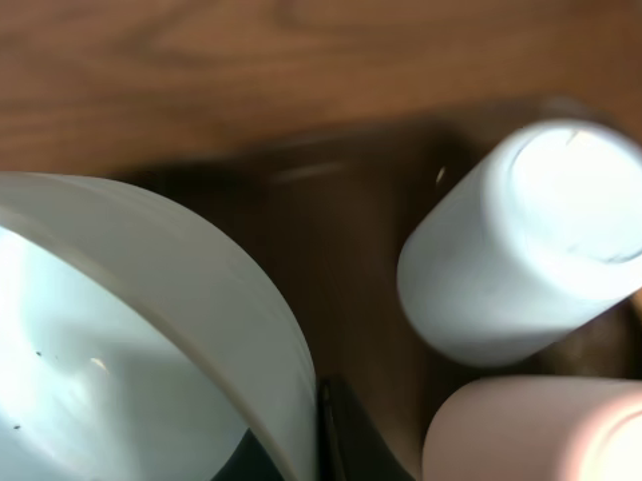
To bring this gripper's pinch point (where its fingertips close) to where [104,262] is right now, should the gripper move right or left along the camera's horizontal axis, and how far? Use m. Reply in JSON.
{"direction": "left", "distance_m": 0.026}

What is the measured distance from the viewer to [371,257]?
0.683 feet

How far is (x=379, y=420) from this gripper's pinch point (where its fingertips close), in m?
0.099

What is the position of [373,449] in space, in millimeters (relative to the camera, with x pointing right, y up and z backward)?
(7, -30, -62)

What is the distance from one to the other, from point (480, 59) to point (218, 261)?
9.42 inches

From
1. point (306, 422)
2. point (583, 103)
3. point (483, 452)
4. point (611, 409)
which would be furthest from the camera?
point (583, 103)

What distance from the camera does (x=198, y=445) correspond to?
11.6 cm

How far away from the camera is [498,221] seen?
12.7 cm

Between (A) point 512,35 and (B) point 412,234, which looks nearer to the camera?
(B) point 412,234

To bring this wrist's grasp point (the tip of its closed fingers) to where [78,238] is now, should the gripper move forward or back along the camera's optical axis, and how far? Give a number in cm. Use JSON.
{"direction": "back", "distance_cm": 3.6}

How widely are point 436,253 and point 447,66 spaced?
0.147 m

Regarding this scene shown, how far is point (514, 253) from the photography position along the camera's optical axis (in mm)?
124

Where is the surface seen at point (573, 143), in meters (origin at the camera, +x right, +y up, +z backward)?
(0.077, 0.030, -0.134)

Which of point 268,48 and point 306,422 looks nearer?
point 306,422

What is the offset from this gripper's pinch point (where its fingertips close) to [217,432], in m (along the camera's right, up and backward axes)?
(-0.024, -0.016, -0.017)

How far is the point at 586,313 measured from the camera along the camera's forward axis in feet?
0.435

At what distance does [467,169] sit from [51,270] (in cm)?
19.3

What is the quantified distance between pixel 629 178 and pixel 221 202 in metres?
0.165

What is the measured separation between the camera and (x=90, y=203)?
71 millimetres

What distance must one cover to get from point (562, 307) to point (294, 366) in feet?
0.298

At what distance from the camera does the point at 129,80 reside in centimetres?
24.5

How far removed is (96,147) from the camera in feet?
0.746

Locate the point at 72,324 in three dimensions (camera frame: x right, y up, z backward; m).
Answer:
(-0.066, -0.022, -0.114)

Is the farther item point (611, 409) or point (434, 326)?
point (434, 326)

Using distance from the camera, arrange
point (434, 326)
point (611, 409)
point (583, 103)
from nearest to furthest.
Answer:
point (611, 409) < point (434, 326) < point (583, 103)

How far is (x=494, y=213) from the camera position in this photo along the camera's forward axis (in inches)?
5.04

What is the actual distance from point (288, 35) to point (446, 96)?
0.101 m
